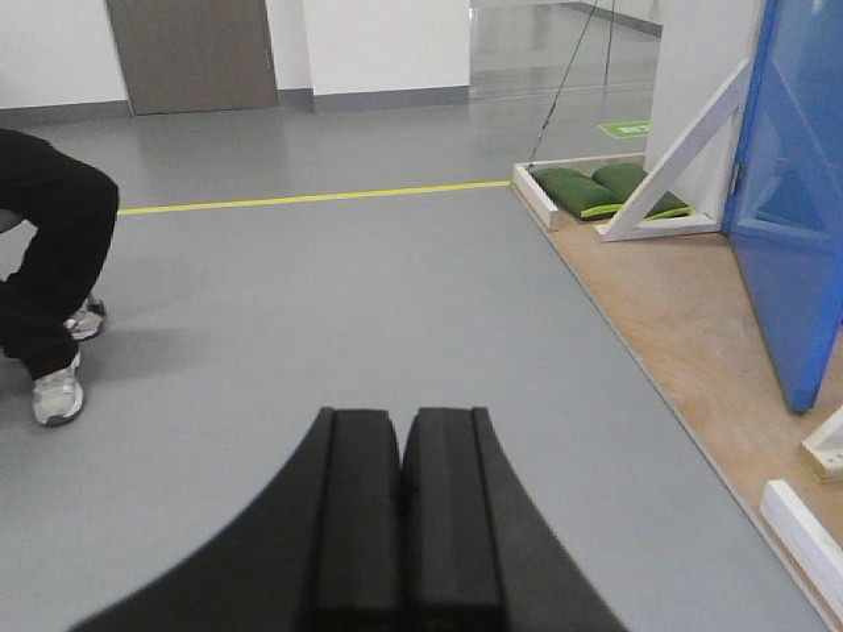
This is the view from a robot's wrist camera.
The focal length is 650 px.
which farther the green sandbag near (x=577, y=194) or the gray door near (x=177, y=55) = gray door
